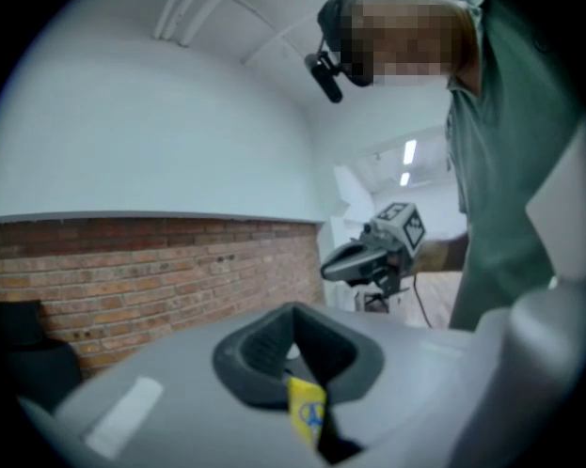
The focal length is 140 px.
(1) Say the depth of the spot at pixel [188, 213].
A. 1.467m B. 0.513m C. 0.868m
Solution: B.
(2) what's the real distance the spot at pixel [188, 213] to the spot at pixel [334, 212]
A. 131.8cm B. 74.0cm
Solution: A.
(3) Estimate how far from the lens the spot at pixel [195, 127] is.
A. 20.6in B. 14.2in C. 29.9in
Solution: A.
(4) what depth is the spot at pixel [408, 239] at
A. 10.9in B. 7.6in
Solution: B.
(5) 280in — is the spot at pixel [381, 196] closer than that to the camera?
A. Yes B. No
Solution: A.
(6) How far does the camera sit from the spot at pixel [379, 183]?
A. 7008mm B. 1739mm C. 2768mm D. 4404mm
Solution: D.
